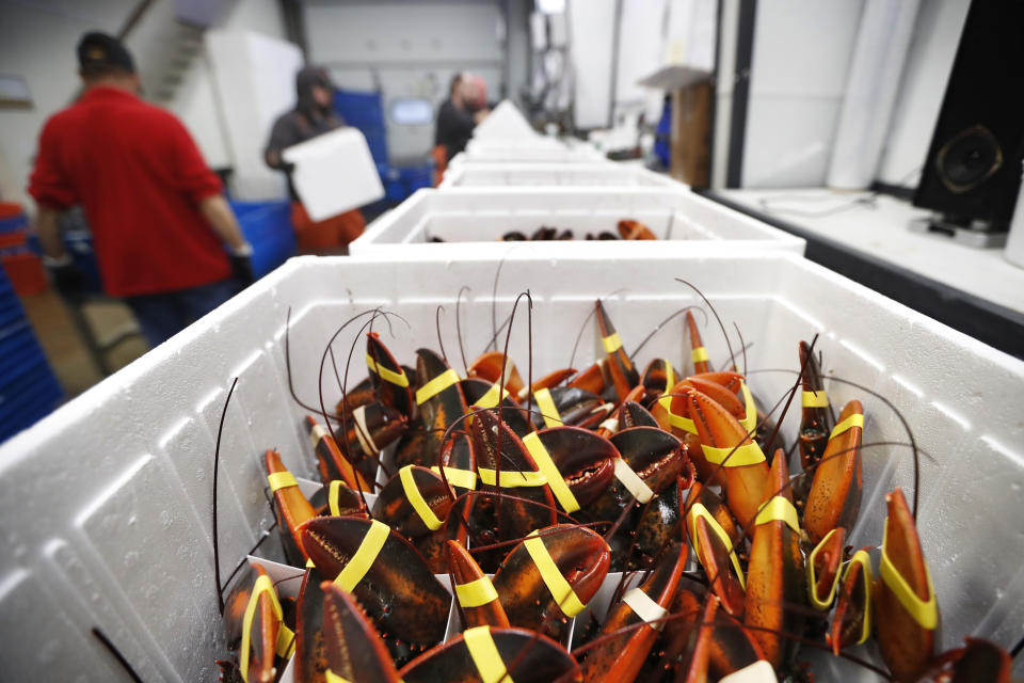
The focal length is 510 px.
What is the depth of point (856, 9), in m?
1.70
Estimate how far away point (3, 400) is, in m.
1.73
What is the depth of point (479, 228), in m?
1.57
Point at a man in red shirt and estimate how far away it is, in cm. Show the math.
Pixel: (136, 200)
Opposite edges: (78, 46), (195, 317)
Size in the image = √((195 - 78)² + (317 - 46)²) = 295 px
True size ≈ 95.0 cm
Depth = focal length × true size / size in the image = 510 × 95.0 / 295 = 164.2 cm
